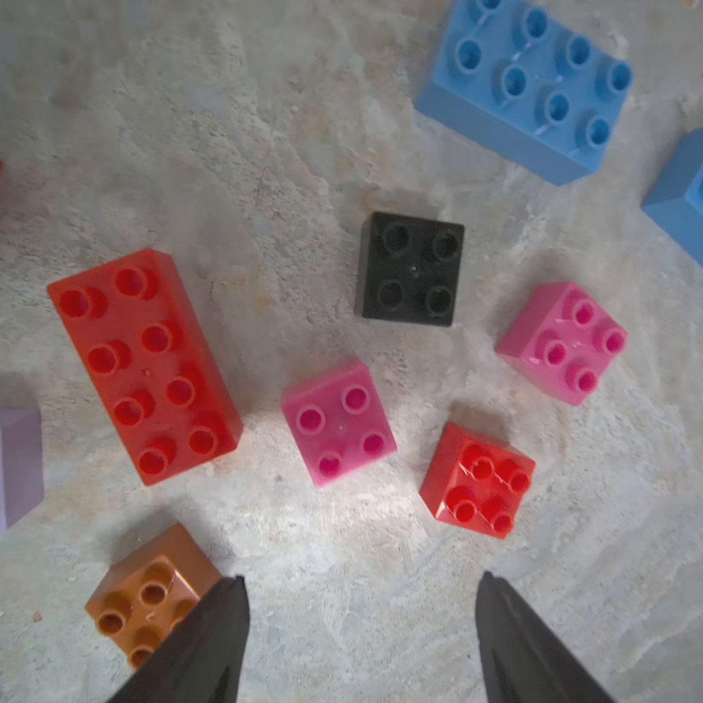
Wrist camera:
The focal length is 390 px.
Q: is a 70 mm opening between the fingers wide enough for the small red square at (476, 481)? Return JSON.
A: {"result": true}
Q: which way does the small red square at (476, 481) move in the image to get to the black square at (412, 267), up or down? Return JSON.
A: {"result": "up"}
